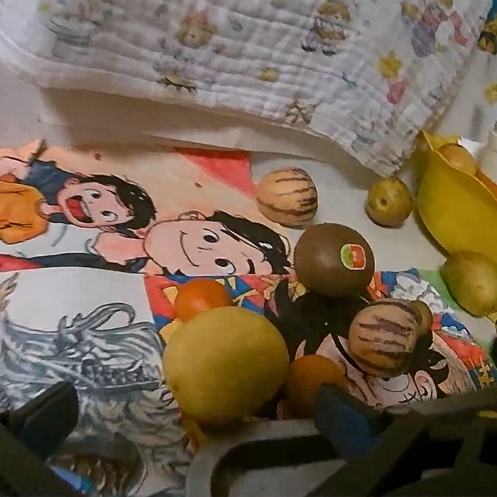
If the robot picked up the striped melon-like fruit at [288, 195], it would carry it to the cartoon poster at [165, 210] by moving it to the left in the frame.
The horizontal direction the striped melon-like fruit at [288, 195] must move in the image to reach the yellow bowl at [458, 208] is right.
